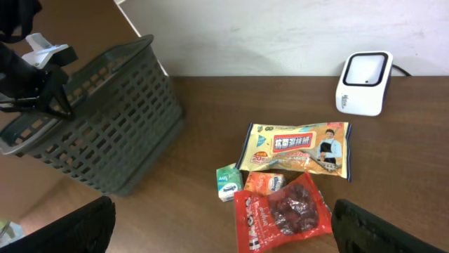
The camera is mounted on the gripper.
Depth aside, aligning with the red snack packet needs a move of 9.8 centimeters to the right and 22.1 centimeters down.
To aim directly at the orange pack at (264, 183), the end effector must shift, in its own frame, down.
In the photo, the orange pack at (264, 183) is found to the right of the gripper.
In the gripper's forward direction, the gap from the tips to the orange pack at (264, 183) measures 29.1 centimeters.
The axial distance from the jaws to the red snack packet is 20.6 centimeters.
